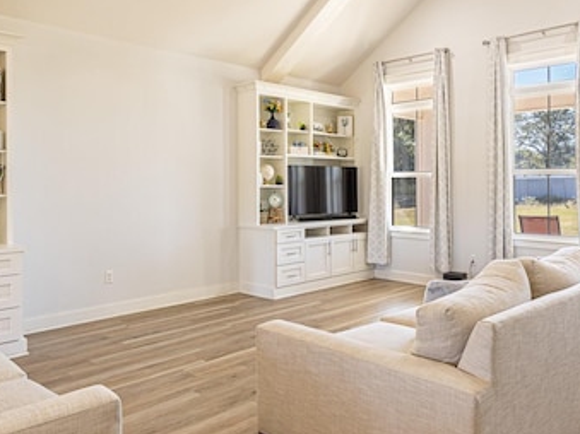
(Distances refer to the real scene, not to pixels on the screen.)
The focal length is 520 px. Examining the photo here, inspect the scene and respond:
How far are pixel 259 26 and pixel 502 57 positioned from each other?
2709mm

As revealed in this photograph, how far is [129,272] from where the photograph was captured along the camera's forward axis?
5421 mm

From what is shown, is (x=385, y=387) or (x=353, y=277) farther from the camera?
(x=353, y=277)

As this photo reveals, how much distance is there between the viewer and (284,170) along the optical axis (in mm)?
6234

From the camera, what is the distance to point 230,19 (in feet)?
17.8

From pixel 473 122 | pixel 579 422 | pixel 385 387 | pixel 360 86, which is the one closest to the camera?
pixel 385 387

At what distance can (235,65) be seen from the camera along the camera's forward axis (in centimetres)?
619

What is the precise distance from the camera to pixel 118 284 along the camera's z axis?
5.35m

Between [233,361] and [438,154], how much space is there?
3.57 metres

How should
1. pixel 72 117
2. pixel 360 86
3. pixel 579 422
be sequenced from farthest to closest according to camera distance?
pixel 360 86 > pixel 72 117 > pixel 579 422

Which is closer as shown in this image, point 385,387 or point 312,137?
point 385,387

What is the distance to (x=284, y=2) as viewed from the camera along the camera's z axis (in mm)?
5464

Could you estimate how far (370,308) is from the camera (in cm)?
531

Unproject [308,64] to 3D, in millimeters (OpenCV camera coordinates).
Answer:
(256, -1987, 6622)

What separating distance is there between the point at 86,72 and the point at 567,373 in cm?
467

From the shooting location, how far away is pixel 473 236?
597 centimetres

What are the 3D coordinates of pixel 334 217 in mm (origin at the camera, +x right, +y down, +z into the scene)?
(594, -2, 6761)

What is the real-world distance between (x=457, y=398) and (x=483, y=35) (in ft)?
16.5

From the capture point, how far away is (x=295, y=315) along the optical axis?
5128 mm

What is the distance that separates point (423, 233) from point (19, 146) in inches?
176

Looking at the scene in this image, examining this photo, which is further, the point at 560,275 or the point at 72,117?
the point at 72,117

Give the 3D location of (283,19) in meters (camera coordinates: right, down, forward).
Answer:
(-0.07, -2.21, 5.71)

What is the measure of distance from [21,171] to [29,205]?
305mm
